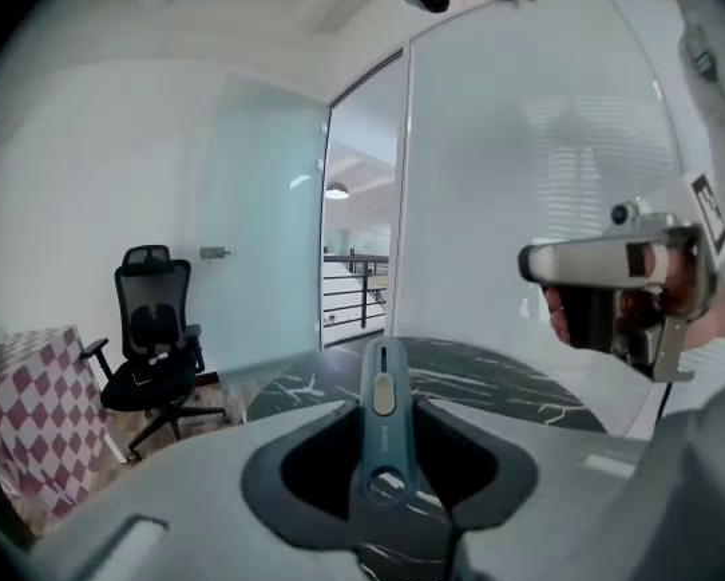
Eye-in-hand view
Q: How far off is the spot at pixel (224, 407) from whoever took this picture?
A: 3.9 feet
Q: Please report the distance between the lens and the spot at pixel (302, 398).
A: 1.3 feet
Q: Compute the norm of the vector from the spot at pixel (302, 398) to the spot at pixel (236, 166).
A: 5.3 feet
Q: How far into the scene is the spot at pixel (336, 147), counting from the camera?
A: 5.8 feet
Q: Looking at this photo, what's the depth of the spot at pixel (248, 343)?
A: 4.9 feet
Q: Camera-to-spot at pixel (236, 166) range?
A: 4.1 feet
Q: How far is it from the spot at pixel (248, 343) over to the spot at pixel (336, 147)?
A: 6.3 feet
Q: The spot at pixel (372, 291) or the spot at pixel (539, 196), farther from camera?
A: the spot at pixel (372, 291)
